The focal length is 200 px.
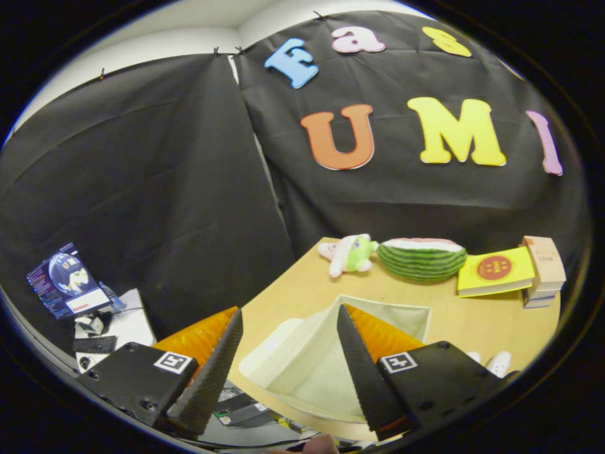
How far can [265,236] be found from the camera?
1.034 metres

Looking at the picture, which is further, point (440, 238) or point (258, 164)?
point (258, 164)

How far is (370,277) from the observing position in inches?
25.41

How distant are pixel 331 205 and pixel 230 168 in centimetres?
49.0

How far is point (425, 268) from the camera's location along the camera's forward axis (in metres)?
0.505

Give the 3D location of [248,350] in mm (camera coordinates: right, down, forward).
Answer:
(-141, 387, 441)

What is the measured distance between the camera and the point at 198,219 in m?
0.796

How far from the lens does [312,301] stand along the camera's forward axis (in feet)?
1.928

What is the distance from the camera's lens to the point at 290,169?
90.7 cm

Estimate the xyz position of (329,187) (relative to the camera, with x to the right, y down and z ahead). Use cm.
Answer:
(11.6, -19.3, 85.2)

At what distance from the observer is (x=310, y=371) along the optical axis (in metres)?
0.346

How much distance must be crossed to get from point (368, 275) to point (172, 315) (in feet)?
3.085

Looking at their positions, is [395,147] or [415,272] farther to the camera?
[395,147]

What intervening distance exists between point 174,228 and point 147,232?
0.428ft

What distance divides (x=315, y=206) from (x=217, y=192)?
1.477 feet

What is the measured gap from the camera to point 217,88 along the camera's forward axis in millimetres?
662

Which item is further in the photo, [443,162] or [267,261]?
[267,261]
